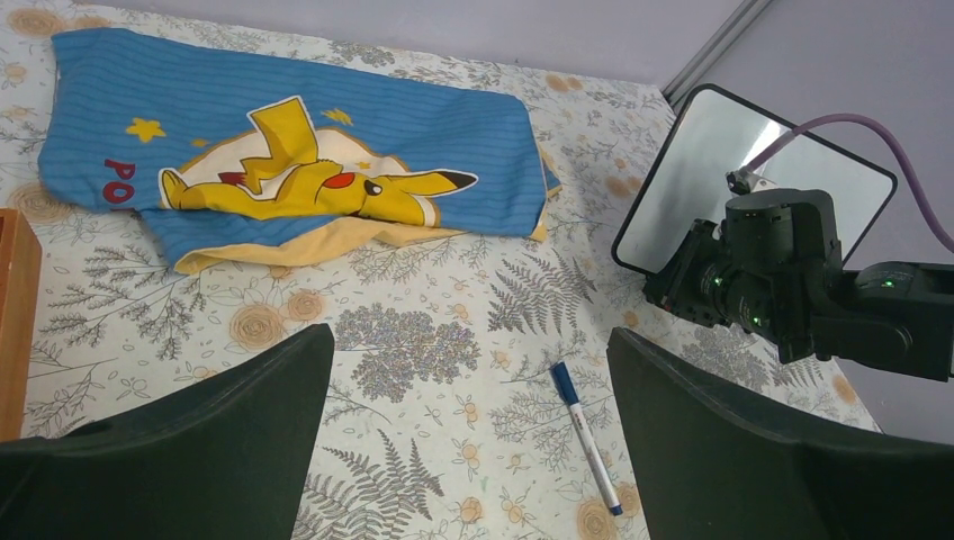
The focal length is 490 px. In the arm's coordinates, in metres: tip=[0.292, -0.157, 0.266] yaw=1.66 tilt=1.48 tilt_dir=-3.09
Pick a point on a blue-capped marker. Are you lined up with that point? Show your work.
Blue-capped marker: at (565, 385)
Where the gripper would land, going straight down: (336, 489)
Offset right in the image ≈ 0.195 m
Offset up in the image ≈ 0.107 m
Image right, in the arm's axes = (cos(yaw), sin(yaw)) = (cos(1.66), sin(1.66)) = (-0.089, 0.996)
Image up, in the arm's axes = (-sin(yaw), cos(yaw)) = (-0.996, -0.089)
Move = offset right × image right + offset up × image up = 0.195 × (-0.089, 0.996) + 0.107 × (-0.996, -0.089) = (-0.124, 0.185) m
New position = tip + move = (0.292, -0.157) + (-0.124, 0.185) = (0.168, 0.028) m
Distance to move = √((-0.124)² + 0.185²) = 0.223 m
Lined up (within 0.02 m)? 0.223 ≥ 0.02, so no
